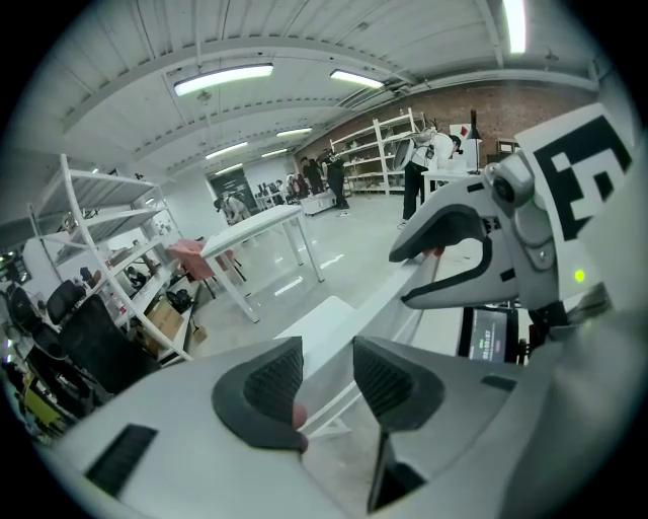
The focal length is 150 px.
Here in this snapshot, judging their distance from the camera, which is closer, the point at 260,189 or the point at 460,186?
the point at 460,186

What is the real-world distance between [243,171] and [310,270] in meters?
6.152

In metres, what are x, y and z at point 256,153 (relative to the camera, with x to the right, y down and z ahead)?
(-2.918, -4.499, 5.328)

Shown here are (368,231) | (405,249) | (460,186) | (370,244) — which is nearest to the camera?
(460,186)

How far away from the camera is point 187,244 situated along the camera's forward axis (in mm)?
1761

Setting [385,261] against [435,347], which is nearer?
[435,347]

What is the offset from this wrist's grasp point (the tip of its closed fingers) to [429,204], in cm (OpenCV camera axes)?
(8.6, -10.5, 0.9)

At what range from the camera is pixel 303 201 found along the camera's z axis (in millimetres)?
3836

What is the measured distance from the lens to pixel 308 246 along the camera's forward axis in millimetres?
1324

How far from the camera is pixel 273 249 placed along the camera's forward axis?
8.597 feet

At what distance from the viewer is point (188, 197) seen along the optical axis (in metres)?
4.290

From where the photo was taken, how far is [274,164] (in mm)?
5915

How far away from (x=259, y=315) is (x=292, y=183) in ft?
18.837

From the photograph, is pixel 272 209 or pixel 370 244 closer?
pixel 272 209

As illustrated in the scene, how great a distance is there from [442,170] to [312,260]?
160.5 centimetres

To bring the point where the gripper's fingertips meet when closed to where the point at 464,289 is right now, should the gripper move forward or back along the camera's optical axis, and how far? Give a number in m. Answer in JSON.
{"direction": "back", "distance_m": 0.019}

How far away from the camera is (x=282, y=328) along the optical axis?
1160 millimetres

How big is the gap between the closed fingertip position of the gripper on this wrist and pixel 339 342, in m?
0.009

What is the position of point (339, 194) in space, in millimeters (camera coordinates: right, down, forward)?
(327, -1611, 3521)

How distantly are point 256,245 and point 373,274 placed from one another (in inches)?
101.52

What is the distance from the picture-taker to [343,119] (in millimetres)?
4031

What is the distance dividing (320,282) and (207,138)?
15.471ft

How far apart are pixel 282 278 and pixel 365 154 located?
15.226 feet

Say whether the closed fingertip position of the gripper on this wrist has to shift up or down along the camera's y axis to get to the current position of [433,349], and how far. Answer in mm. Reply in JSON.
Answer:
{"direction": "down", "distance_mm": 467}

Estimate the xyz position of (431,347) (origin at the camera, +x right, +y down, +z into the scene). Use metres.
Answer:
(0.626, 0.515, 0.729)

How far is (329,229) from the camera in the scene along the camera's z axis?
2.719 metres

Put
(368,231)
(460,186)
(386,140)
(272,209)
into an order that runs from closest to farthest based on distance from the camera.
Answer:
(460,186)
(272,209)
(368,231)
(386,140)
